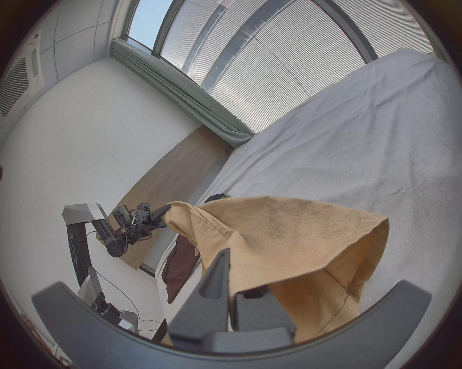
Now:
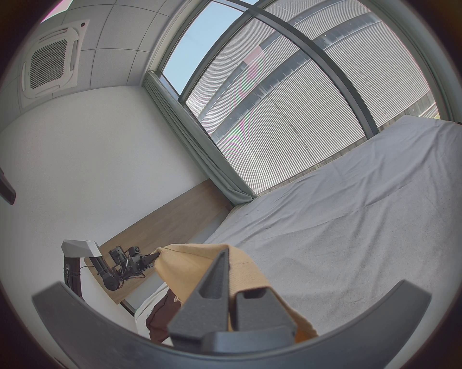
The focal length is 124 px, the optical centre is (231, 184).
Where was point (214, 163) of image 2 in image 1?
[204, 107]
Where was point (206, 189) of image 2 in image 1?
[201, 136]
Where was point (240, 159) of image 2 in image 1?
[231, 97]
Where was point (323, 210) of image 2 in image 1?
[328, 120]
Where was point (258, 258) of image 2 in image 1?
[264, 179]
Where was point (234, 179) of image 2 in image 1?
[228, 119]
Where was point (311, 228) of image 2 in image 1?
[318, 137]
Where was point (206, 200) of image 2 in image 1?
[203, 147]
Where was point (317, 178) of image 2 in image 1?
[318, 100]
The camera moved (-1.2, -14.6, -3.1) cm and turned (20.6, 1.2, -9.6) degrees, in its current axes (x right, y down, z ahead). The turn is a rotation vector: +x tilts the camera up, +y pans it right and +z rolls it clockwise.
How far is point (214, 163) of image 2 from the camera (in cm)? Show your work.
Match in image 1: (204, 107)
Lens distortion: too large to triangulate
Depth ≈ 138.4 cm
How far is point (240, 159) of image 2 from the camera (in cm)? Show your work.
Match in image 1: (231, 97)
Lens distortion: too large to triangulate
Depth ≈ 136.9 cm
